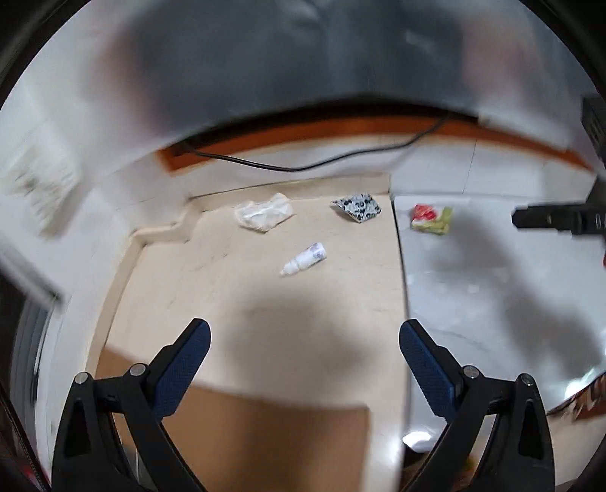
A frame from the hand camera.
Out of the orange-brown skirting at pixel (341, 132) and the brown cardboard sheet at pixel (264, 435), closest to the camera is the brown cardboard sheet.
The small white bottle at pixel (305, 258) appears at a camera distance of 33 cm.
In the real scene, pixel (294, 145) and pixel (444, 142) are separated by 23 cm, point to point.
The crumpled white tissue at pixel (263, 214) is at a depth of 38 cm.
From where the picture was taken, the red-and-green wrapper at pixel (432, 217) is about 31 cm away.
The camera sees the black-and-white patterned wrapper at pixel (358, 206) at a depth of 35 cm.
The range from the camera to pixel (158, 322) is 34 cm.
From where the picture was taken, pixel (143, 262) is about 44 cm away.
